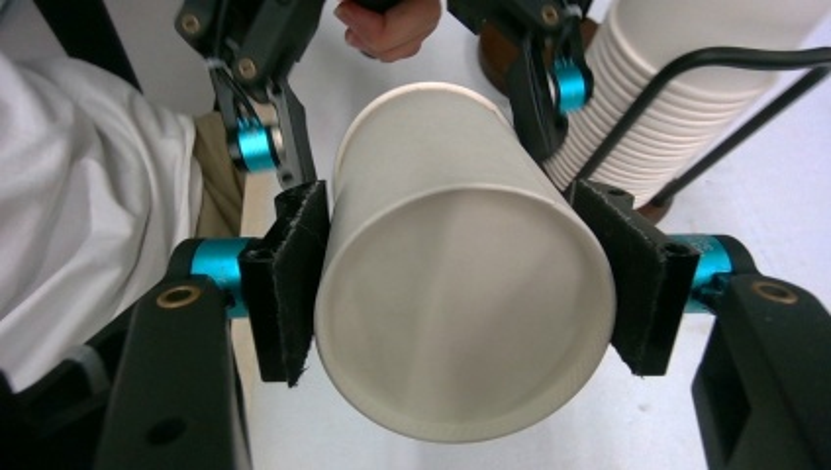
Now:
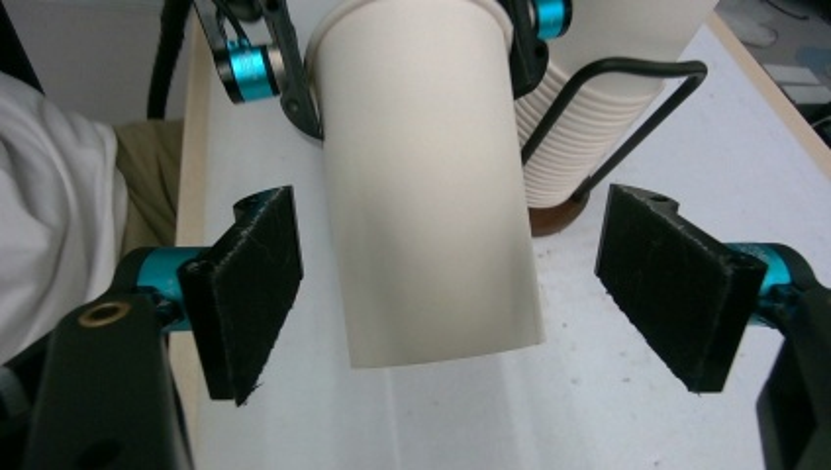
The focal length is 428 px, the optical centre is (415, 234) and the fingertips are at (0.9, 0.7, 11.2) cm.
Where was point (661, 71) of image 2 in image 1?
[774, 62]
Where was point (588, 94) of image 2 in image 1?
[679, 90]
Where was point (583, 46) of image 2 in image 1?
[673, 35]
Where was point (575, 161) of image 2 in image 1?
[658, 163]
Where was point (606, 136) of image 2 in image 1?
[698, 136]
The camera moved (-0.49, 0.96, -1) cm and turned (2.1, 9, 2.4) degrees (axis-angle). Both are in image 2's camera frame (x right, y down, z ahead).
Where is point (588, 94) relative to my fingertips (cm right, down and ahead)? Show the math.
Match in image 1: (679, 90)
Lens distortion: small
With the camera's turn undone = (679, 90) rotated by (-2.1, -9, -2.4) degrees = (586, 109)
Disparity in y = 109 - 94 = 15 px
Pixels from centre = 109 - 234 = -125 px
Depth = (focal length * move down - pixels from centre * move ahead) / disparity = (428 * 0.96 - (-125) * (-1)) / 15 = (410.88 - 125) / 15 = 285.88 / 15 = 19.1 cm
Right of the camera = (x - centre x) * depth / focal length = (588 - 415) * 19.1 / 428 = 7.7 cm
Down from the camera = (y - centre y) * depth / focal length = (94 - 234) * 19.1 / 428 = -6.2 cm
Offset = (right, down, depth) - fingertips = (7.7, -6.2, 19.1) - (0.9, 0.7, 11.2) = (6.8, -6.9, 7.9) cm
Between the fingers? no
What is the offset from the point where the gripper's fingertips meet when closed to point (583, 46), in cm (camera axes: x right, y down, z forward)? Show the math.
Match in image 1: (673, 35)
Lens distortion: small
With the camera's turn undone = (673, 35) rotated by (-2.1, -9, -2.4) degrees = (578, 59)
Disparity in y = 59 - 46 = 13 px
Pixels from centre = 59 - 234 = -175 px
Depth = (focal length * move down - pixels from centre * move ahead) / disparity = (428 * 0.96 - (-175) * (-1)) / 13 = (410.88 - 175) / 13 = 235.88 / 13 = 18.1 cm
Right of the camera = (x - centre x) * depth / focal length = (583 - 415) * 18.1 / 428 = 7.1 cm
Down from the camera = (y - centre y) * depth / focal length = (46 - 234) * 18.1 / 428 = -8.0 cm
Offset = (right, down, depth) - fingertips = (7.1, -8.0, 18.1) - (0.9, 0.7, 11.2) = (6.2, -8.7, 6.9) cm
Between the fingers? no
